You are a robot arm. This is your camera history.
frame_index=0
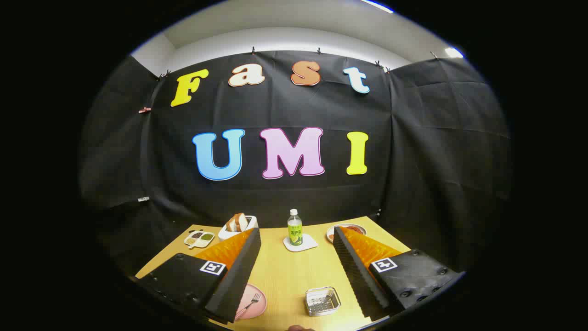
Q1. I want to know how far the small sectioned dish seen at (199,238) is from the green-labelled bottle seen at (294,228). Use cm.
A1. 55.8 cm

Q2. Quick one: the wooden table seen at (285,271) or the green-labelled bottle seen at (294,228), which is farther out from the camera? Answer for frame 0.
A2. The green-labelled bottle

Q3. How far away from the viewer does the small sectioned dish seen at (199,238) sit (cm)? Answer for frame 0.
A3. 62.3 cm

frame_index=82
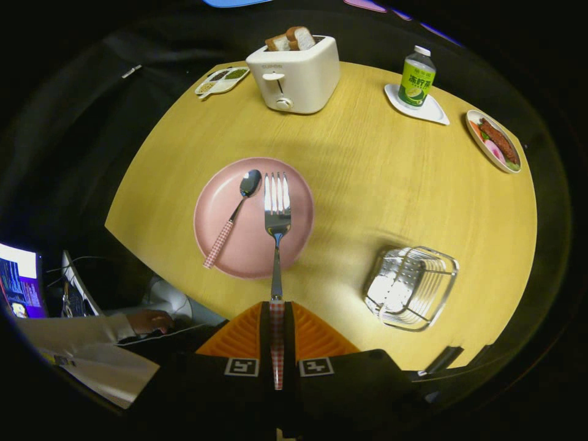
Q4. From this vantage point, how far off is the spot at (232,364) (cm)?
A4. 5.6 cm

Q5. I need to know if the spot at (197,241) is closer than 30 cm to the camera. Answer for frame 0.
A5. No

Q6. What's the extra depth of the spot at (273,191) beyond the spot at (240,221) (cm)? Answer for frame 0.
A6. 26.1 cm

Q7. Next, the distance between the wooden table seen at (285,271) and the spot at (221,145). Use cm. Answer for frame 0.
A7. 74.3 cm

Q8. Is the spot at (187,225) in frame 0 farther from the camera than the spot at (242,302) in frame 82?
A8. Yes

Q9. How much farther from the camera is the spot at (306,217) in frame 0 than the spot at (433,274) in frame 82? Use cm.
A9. 60.3 cm

